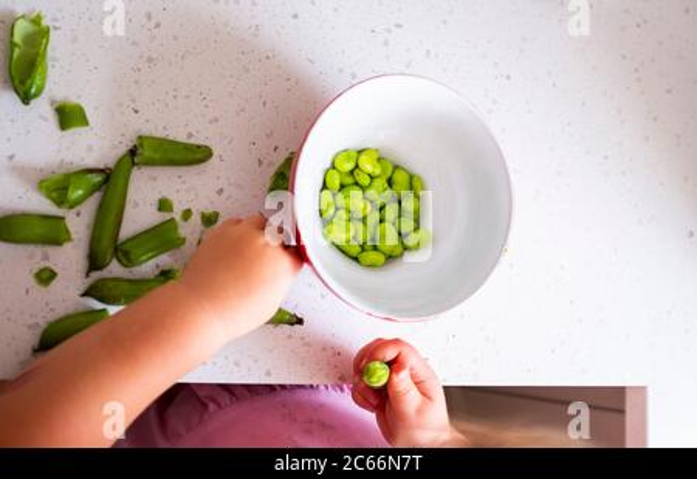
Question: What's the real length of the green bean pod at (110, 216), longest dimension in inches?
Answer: 2.8 inches or so.

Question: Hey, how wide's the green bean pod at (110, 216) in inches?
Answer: I'd say 0.6 inches.

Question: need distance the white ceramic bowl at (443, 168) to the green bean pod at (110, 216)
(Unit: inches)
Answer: About 7.7 inches.

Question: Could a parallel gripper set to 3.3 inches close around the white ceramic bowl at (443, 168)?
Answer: No

